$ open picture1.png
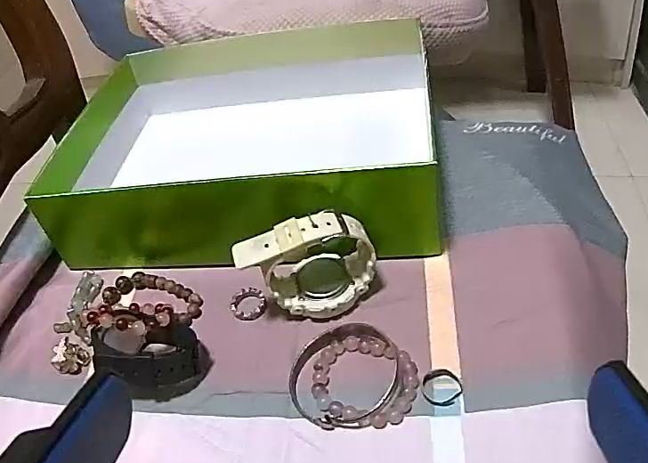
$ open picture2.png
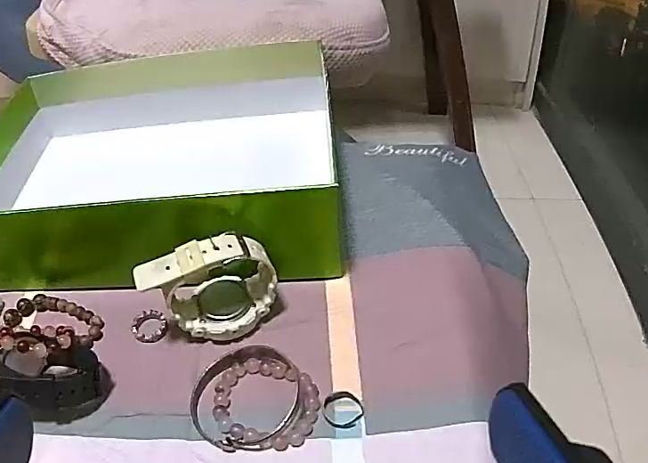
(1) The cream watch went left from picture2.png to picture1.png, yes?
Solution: no
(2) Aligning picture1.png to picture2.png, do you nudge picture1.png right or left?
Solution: left
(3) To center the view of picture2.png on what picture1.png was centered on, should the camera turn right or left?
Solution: left
